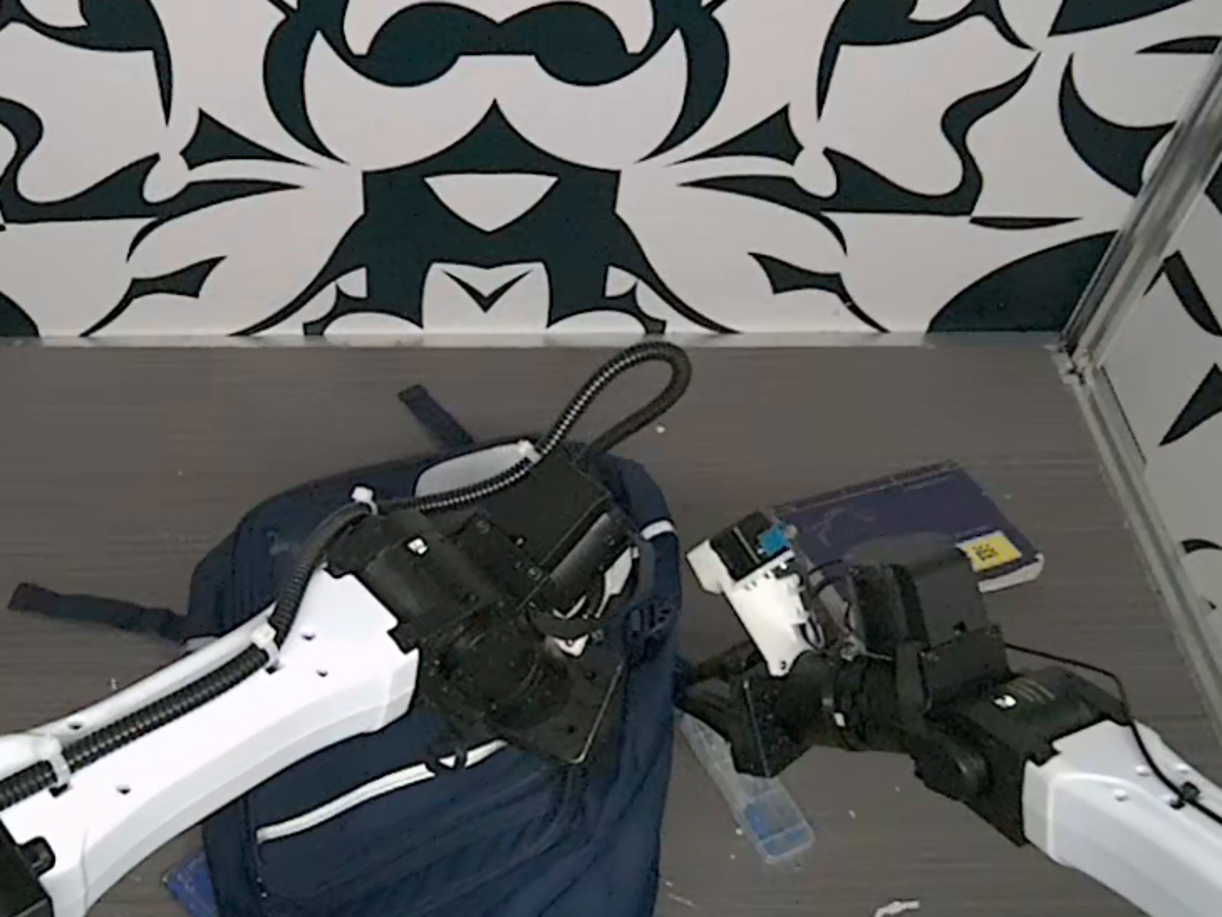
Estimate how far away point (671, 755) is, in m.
0.81
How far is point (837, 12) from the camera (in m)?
1.03
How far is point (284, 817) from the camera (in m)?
0.84
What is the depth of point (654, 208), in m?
1.18
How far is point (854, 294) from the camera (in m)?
1.26
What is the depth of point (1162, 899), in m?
0.54
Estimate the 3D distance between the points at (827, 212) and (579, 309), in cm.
24.9
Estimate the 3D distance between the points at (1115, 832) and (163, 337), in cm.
96.2
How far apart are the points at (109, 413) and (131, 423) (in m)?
0.02
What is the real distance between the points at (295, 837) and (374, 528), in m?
0.34
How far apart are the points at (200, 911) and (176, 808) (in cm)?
40.5
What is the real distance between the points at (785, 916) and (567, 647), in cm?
31.9
